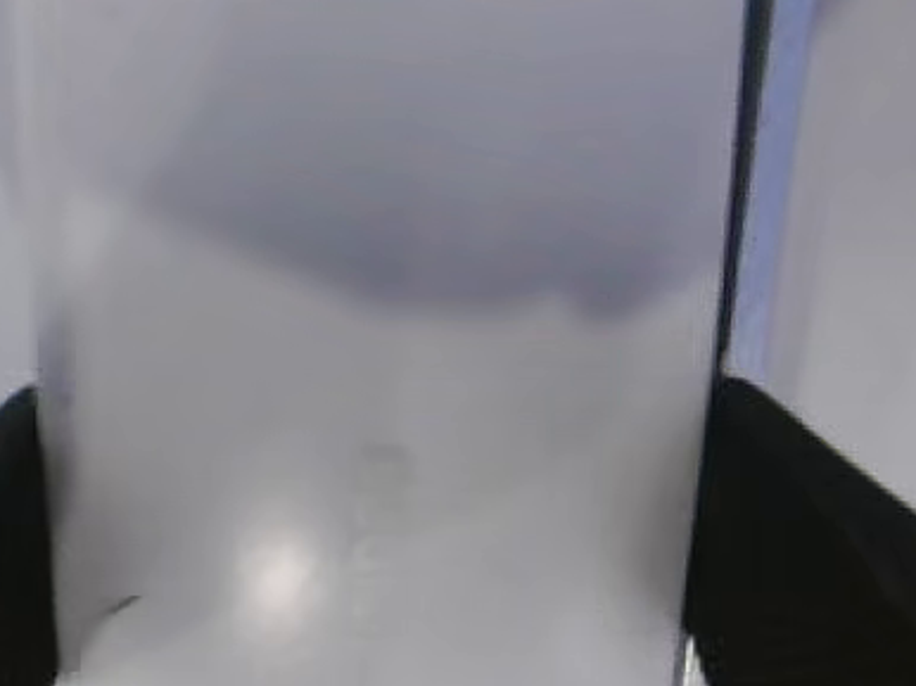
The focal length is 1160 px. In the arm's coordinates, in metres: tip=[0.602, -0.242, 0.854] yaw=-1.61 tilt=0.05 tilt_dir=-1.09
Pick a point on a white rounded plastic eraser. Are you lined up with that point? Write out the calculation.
White rounded plastic eraser: pixel (380, 302)
Spot straight below the gripper: (378, 454)
Error right in the image: about 0.000 m
Error up in the image: about 0.026 m
Image right, in the arm's axes = (cos(yaw), sin(yaw)) = (cos(-1.61), sin(-1.61)) = (-0.039, -0.999)
Image up, in the arm's axes = (-sin(yaw), cos(yaw)) = (0.999, -0.039)
Move = error right * image right + error up * image up = 0.000 * (-0.039, -0.999) + 0.026 * (0.999, -0.039) = (0.026, -0.001) m
Goal = tip + move = (0.602, -0.242) + (0.026, -0.001) = (0.628, -0.243) m
Distance to move = sqrt(0.026^2 + (-0.001)^2) = 0.026 m
Lined up (within 0.02 m)? 0.026 >= 0.02, so no
